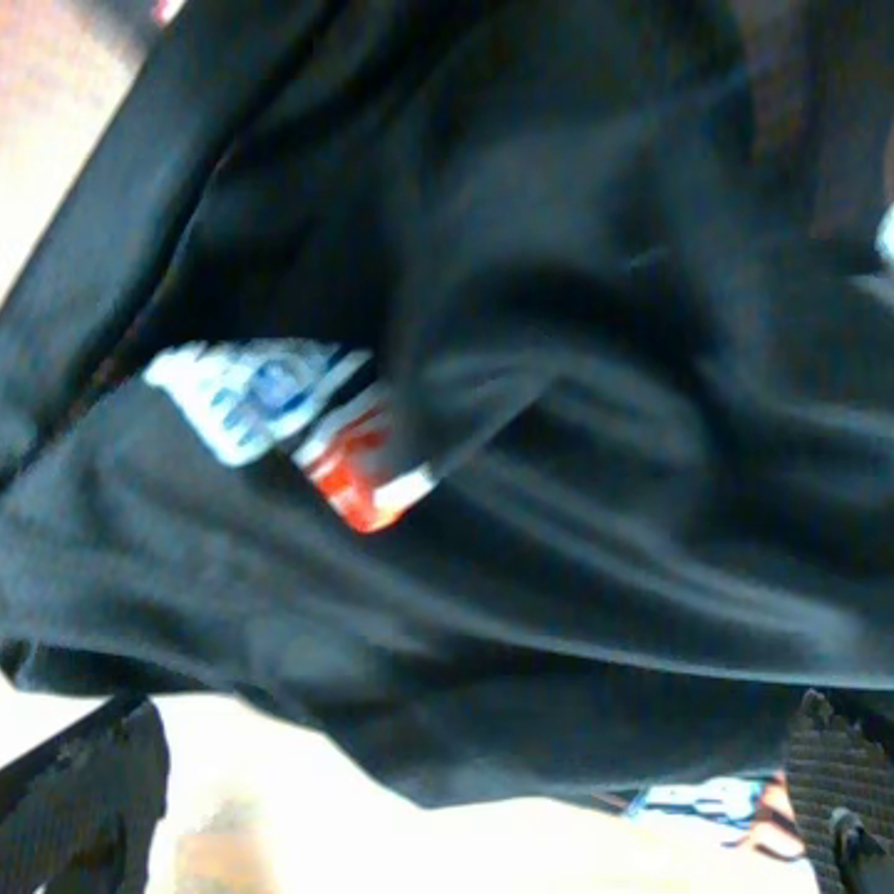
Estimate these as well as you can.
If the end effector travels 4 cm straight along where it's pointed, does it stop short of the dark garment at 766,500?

yes

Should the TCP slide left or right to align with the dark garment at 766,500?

right

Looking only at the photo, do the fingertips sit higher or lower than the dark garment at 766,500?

lower

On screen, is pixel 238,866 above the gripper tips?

no

